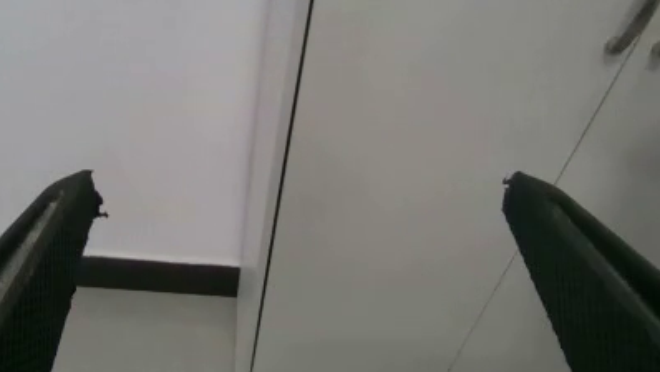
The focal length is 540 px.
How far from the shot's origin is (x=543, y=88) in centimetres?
37.1

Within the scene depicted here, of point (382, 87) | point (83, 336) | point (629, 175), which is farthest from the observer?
point (83, 336)

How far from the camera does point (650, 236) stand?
467mm

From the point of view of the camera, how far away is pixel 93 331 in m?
0.665

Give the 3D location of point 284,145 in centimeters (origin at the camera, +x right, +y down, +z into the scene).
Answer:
(-3.2, -2.7, 36.1)

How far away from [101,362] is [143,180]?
0.239 m

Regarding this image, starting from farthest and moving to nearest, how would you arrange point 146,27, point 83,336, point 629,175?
point 83,336 > point 146,27 > point 629,175

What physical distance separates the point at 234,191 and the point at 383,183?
12.10 inches

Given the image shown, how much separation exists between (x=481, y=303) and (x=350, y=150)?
0.723 ft

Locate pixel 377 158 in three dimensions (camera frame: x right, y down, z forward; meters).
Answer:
(0.031, -0.019, 0.382)

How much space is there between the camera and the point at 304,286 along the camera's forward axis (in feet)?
1.482

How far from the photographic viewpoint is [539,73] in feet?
1.194

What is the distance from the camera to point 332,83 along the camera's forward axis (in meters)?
0.340

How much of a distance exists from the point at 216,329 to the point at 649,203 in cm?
51.0

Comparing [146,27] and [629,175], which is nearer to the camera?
[629,175]

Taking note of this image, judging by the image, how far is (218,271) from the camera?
28.45 inches

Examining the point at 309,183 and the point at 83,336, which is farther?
the point at 83,336

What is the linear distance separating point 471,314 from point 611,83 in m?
0.234

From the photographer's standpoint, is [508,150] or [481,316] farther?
[481,316]

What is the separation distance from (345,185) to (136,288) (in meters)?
0.453

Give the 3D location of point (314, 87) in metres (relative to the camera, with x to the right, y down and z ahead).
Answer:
(-0.011, -0.061, 0.339)

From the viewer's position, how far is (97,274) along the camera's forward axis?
0.695 m

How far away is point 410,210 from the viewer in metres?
0.417
